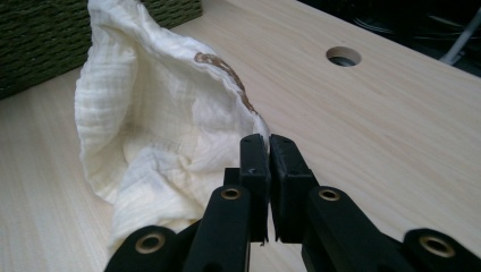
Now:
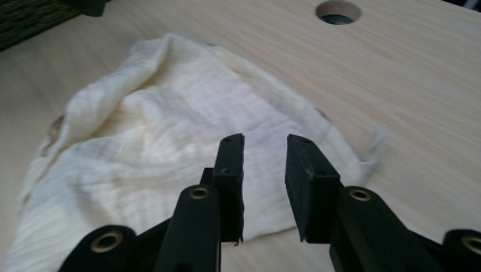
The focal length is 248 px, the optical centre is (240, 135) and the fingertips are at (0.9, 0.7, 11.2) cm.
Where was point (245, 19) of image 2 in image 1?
[271, 57]
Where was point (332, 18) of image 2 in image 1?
[339, 59]
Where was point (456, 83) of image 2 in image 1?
[428, 116]
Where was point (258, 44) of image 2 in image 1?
[282, 77]
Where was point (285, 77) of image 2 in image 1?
[303, 103]
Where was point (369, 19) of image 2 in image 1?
[367, 64]
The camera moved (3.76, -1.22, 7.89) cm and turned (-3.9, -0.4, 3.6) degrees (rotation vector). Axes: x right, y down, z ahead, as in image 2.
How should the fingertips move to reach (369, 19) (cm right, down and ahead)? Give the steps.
In image 1: (367, 64)
Lens distortion: small
Without the rotation = (367, 64) rotated by (3.9, 0.4, -3.6) degrees = (367, 37)
Disparity in y = 37 - 19 = 18 px
Pixels from centre = 37 - 135 = -98 px
Depth = (focal length * move down - pixels from centre * move ahead) / disparity = (248 * (-1.22) - (-98) * 7.89) / 18 = (-302.56 - (-773.22)) / 18 = 470.66 / 18 = 26.1 cm
Right of the camera: about 13.8 cm
Down from the camera: about -12.4 cm
Offset = (right, down, depth) - fingertips = (13.8, -12.4, 26.1) - (0.9, 0.7, 11.2) = (12.9, -13.1, 14.9) cm
Would closing now pinch that exact spot? no
